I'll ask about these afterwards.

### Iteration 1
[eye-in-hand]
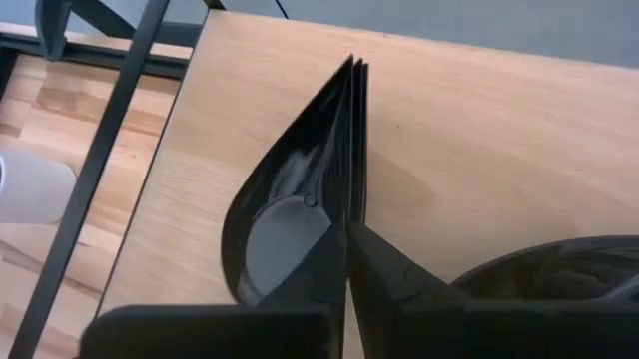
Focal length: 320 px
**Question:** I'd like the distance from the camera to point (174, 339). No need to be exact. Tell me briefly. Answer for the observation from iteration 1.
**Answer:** Depth: 4 cm.


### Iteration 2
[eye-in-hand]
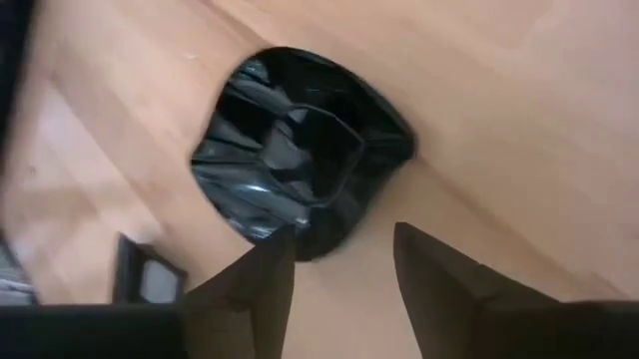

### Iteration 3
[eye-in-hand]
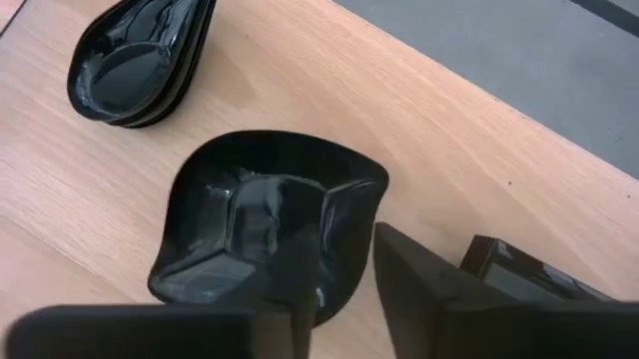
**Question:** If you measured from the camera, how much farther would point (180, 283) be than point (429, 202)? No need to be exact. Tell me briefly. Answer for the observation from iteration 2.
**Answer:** 7 cm.

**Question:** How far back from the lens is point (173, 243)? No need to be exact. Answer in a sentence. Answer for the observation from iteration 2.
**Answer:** It's 21 cm away.


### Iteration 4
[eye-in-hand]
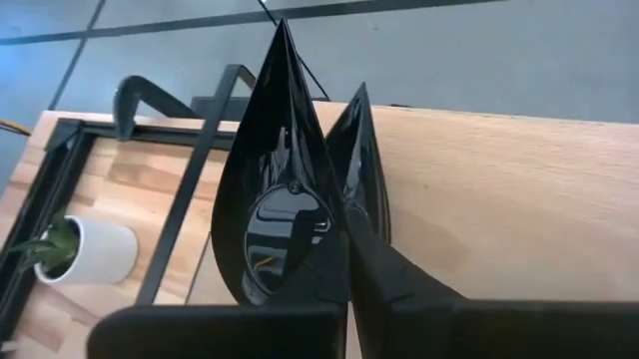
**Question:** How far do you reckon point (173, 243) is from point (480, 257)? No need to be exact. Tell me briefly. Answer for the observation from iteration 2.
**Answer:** Just about 18 cm.

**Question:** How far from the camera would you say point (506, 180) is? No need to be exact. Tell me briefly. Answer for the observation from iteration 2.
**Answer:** Close to 11 cm.

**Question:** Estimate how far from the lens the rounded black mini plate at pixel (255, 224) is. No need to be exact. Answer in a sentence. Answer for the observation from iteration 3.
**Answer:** The depth is 14 cm.

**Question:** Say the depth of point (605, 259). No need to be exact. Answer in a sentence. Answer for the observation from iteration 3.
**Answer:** That's 17 cm.

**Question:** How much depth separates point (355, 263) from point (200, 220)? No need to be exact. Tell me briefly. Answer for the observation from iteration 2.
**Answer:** Something like 5 cm.

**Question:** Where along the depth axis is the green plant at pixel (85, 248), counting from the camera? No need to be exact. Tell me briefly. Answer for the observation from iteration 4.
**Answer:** Depth: 35 cm.

